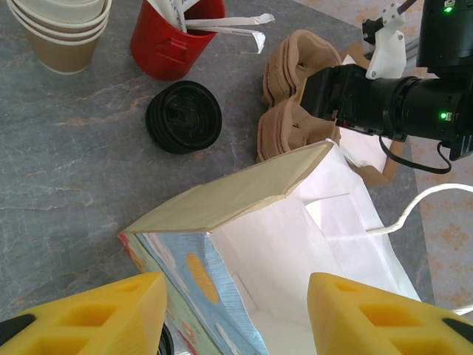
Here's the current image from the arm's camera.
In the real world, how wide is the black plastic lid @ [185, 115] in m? The estimated width of the black plastic lid @ [185, 115] is 0.100 m.
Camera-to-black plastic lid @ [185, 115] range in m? The black plastic lid @ [185, 115] sits 0.382 m from the camera.
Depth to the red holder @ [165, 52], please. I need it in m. The camera is separated from the red holder @ [165, 52] by 0.354 m.
